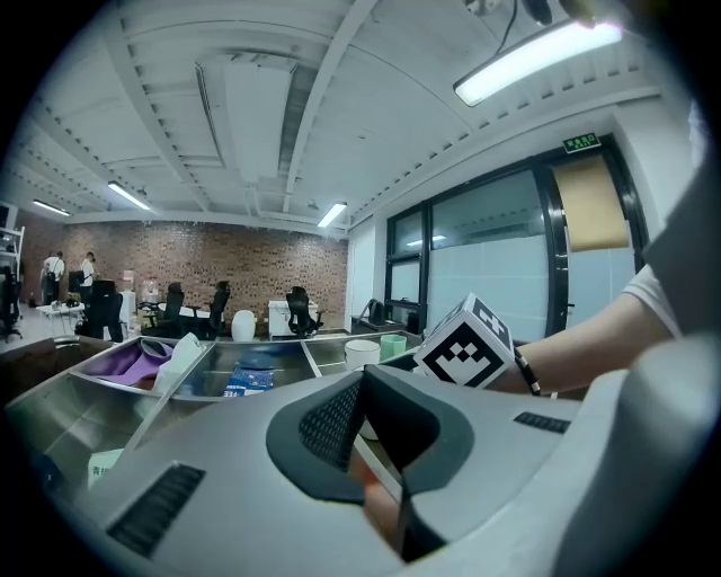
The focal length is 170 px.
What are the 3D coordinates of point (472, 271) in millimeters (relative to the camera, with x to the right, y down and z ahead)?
(1333, -200, 1886)

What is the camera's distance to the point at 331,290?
4258 mm

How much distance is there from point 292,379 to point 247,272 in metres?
3.783

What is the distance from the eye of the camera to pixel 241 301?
10.561 feet

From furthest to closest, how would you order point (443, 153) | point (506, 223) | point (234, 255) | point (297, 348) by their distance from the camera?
point (234, 255)
point (443, 153)
point (506, 223)
point (297, 348)

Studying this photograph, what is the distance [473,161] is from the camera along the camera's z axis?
1.488 meters

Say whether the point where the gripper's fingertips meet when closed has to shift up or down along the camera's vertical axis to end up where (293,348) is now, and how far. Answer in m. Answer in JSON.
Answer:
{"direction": "down", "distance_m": 0.103}

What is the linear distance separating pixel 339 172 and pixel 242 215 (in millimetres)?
2407

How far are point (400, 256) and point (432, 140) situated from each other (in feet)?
6.166

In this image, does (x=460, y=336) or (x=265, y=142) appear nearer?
(x=460, y=336)

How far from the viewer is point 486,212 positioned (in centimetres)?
171.8

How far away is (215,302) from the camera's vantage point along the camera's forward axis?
84.65 inches

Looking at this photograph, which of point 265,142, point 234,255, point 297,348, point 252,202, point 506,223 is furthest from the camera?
point 234,255

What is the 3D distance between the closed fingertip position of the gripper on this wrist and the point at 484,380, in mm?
111

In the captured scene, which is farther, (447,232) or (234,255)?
(234,255)

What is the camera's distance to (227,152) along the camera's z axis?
1321mm

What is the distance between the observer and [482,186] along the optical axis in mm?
1721

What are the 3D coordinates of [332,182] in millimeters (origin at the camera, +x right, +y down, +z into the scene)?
(-517, -1749, 2542)

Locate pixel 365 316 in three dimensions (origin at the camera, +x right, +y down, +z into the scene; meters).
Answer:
(0.025, 0.475, 2.764)

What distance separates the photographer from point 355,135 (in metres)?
1.582

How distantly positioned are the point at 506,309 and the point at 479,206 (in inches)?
50.63

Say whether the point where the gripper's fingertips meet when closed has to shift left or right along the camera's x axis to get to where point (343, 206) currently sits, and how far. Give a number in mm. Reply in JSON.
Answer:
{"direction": "left", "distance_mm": 335}

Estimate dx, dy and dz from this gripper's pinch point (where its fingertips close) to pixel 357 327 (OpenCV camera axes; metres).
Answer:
(-0.103, 0.550, 2.399)

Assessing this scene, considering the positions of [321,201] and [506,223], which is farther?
[321,201]

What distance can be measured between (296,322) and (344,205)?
7.043ft

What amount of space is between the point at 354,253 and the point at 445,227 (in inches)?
90.43

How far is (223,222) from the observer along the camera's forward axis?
2917mm
